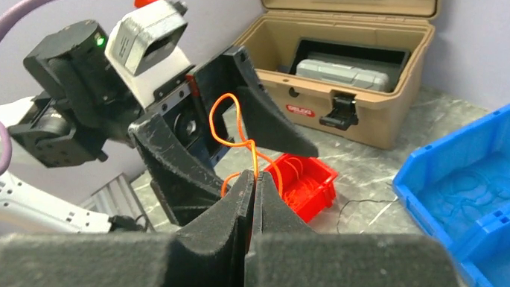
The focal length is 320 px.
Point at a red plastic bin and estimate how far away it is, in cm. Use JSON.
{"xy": [307, 174], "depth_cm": 69.7}
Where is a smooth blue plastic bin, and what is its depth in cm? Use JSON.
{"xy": [472, 177], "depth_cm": 59.5}
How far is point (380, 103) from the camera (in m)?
0.555
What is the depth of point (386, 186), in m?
0.636
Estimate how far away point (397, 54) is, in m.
0.710
